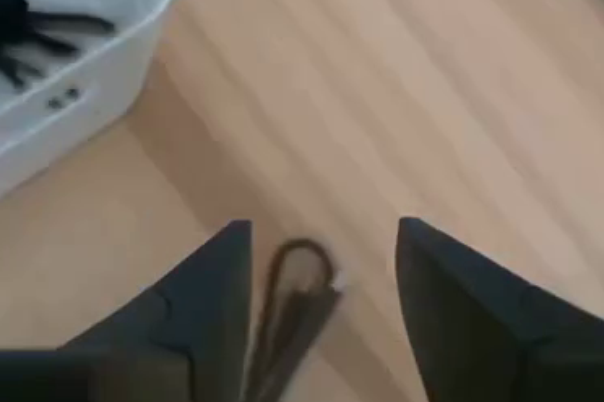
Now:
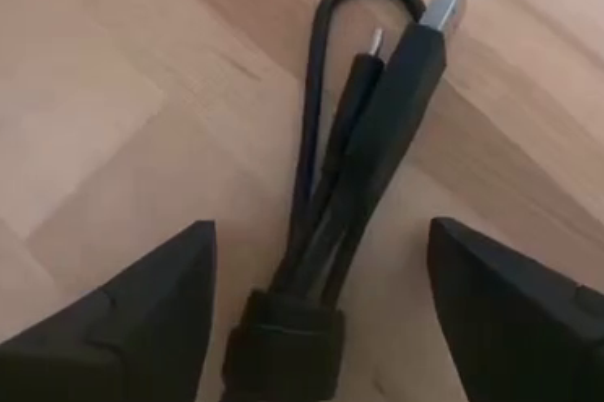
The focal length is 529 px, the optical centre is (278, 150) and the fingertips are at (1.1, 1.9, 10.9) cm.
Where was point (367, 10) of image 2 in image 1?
[304, 260]
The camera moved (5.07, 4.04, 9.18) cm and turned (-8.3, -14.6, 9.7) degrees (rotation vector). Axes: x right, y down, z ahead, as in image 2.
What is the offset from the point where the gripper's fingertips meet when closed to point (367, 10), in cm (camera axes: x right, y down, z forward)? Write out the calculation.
Same point in image 1: (304, 260)
Lens distortion: small
Corrected for the turn = (304, 260) rotated by (8.3, 14.6, -9.7) degrees = (454, 168)
Disparity in y = 168 - 10 = 158 px
Pixels from centre = 168 - 150 = 18 px
Depth = (focal length · move down - pixels from centre · move ahead) / disparity = (529 · 4.04 - 18 · 9.18) / 158 = (2137.16 - 165.24) / 158 = 1971.92 / 158 = 12.5 cm
Right of the camera = (x - centre x) · depth / focal length = (367 - 278) · 12.5 / 529 = 2.1 cm
Down from the camera = (y - centre y) · depth / focal length = (10 - 150) · 12.5 / 529 = -3.3 cm
Offset = (right, down, depth) - fingertips = (2.1, -3.3, 12.5) - (1.1, 1.9, 10.9) = (1.0, -5.2, 1.6) cm
Between the fingers? no
